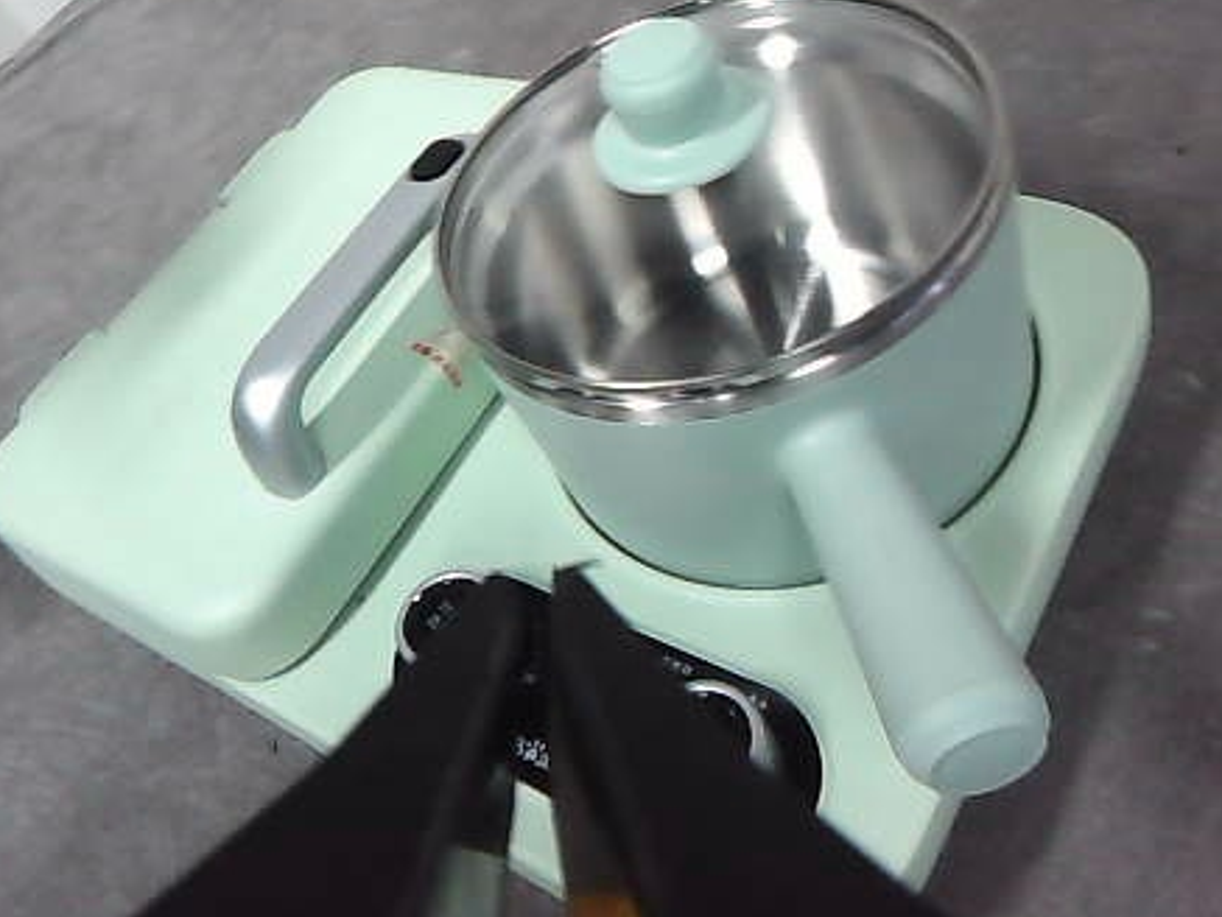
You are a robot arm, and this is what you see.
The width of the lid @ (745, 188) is 101 mm.
